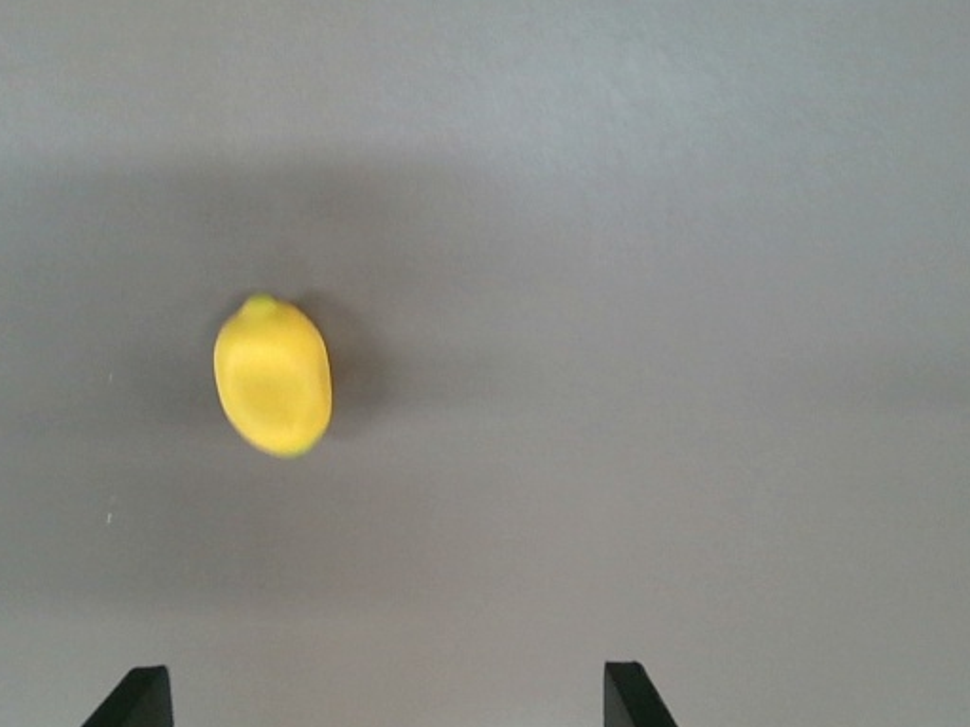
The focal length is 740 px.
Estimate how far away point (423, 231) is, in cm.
41.5
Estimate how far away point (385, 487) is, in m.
0.471
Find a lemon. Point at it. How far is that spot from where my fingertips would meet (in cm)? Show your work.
Where the fingertips would meet: pixel (388, 676), depth: about 16.4 cm
Lemon: pixel (269, 351), depth: about 39.0 cm
Ahead = object depth - fingertip depth = 39.0 - 16.4 = 22.6 cm
Right of the fingertips: about -7.8 cm
Down from the fingertips: about -9.1 cm
Straight-line distance = sqrt(ahead^2 + right^2 + down^2) = sqrt(22.6^2 + (-7.8)^2 + (-9.1)^2) = 25.6 cm
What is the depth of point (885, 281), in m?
0.418
